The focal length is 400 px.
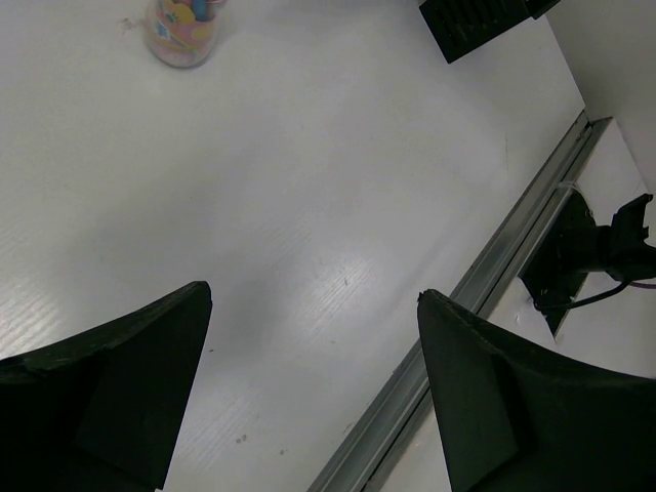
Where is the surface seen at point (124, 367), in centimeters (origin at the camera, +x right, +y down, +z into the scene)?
(-4.6, 2.6, 9.0)

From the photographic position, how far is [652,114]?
65.0 cm

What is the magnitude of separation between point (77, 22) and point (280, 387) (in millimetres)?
321

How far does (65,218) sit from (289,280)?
176 mm

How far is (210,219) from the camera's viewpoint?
1.071ft

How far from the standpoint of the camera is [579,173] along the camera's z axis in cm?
61.7

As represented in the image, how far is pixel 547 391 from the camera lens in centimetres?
6.0

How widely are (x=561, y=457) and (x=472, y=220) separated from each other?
45.8cm

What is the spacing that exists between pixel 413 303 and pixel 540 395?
14.91 inches

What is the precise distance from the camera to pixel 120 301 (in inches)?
11.38

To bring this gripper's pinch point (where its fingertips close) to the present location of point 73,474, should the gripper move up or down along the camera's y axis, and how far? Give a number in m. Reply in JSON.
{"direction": "down", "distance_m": 0.026}

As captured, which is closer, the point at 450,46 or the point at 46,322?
the point at 46,322

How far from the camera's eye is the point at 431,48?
1.550 ft

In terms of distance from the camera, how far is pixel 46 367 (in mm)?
72

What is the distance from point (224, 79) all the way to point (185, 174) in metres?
0.092

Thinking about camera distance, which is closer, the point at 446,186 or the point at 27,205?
the point at 27,205

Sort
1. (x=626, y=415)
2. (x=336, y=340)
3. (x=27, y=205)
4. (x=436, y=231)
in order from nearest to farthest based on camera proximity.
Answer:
1. (x=626, y=415)
2. (x=27, y=205)
3. (x=336, y=340)
4. (x=436, y=231)

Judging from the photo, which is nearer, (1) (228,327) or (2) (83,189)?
(2) (83,189)

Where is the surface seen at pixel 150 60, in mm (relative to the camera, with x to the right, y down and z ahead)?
(-138, -146, 310)

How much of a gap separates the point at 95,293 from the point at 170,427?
20.4 centimetres

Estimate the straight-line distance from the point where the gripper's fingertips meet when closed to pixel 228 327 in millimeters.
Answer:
200

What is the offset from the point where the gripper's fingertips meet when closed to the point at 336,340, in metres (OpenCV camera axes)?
(0.014, 0.070, 0.232)

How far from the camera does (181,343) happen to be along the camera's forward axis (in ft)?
0.407

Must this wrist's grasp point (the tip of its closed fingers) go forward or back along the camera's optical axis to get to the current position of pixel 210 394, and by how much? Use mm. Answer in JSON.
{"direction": "forward", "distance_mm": 168}

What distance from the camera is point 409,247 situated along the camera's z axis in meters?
0.435

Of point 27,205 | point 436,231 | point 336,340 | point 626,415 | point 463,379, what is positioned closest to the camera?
point 626,415

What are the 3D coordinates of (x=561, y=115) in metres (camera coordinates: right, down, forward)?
(0.361, -0.208, 0.616)
